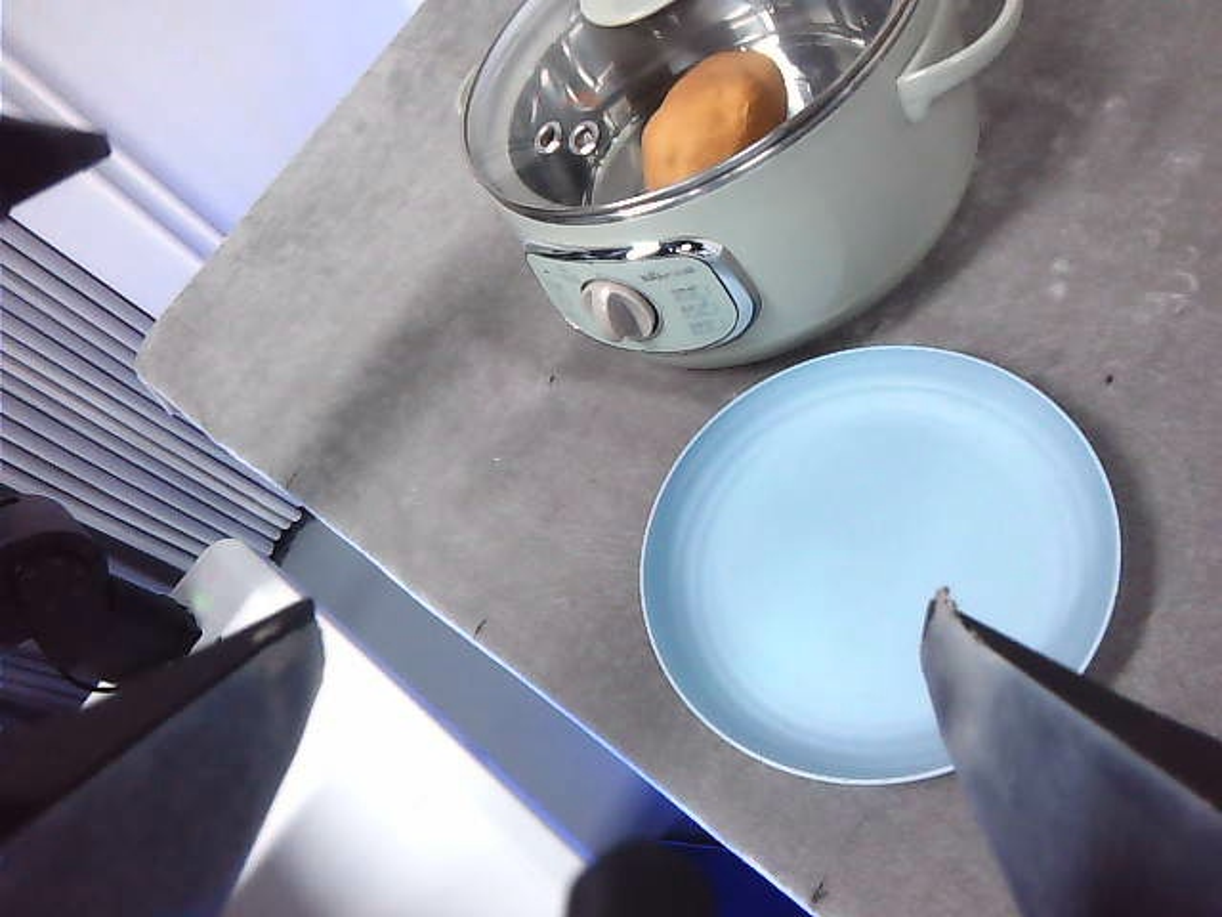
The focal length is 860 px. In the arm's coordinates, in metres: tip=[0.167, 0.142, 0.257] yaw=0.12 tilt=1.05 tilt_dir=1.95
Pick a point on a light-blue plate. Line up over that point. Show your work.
Light-blue plate: pixel (879, 554)
Going straight down, the gripper lands at: (894, 888)
Gap right in the image ≈ 0.018 m
Gap up in the image ≈ 0.130 m
Image right, in the arm's axes = (cos(yaw), sin(yaw)) = (cos(0.12), sin(0.12)) = (0.993, 0.120)
Image up, in the arm's axes = (-sin(yaw), cos(yaw)) = (-0.120, 0.993)
Move = gap right × image right + gap up × image up = 0.018 × (0.993, 0.120) + 0.130 × (-0.120, 0.993) = (0.002, 0.131) m
Target = tip + move = (0.167, 0.142) + (0.002, 0.131) = (0.169, 0.273) m
Distance to move = √(0.002² + 0.131²) = 0.131 m
Already lined up (within 0.02 m)? 0.131 ≥ 0.02, so no
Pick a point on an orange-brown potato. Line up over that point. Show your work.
Orange-brown potato: pixel (711, 113)
Going straight down, the gripper lands at: (894, 888)
Gap right in the image ≈ -0.013 m
Gap up in the image ≈ 0.332 m
Image right, in the arm's axes = (cos(yaw), sin(yaw)) = (cos(0.12), sin(0.12)) = (0.993, 0.120)
Image up, in the arm's axes = (-sin(yaw), cos(yaw)) = (-0.120, 0.993)
Move = gap right × image right + gap up × image up = -0.013 × (0.993, 0.120) + 0.332 × (-0.120, 0.993) = (-0.053, 0.328) m
Target = tip + move = (0.167, 0.142) + (-0.053, 0.328) = (0.114, 0.470) m
Distance to move = √((-0.053)² + 0.328²) = 0.332 m
Already lined up (within 0.02 m)? 0.332 ≥ 0.02, so no
